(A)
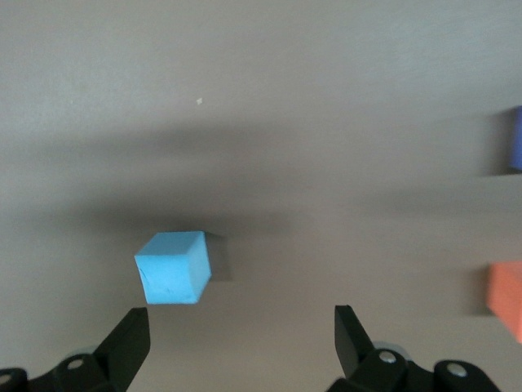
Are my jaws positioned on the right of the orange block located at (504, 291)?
No.
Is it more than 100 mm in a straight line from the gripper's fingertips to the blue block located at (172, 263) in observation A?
Yes.
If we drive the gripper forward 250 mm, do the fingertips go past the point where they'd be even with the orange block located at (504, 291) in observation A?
Yes.
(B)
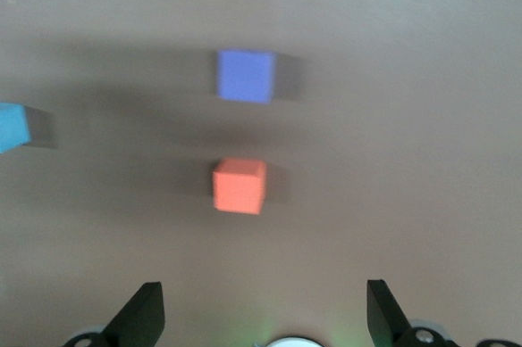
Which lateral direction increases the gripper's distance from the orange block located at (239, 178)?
right
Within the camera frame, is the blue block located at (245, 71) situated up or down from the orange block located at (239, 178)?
up
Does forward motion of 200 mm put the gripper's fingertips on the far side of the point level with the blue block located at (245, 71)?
No.
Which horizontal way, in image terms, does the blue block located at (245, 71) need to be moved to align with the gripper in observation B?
right
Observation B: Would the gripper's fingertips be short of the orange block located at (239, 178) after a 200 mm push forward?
Yes.
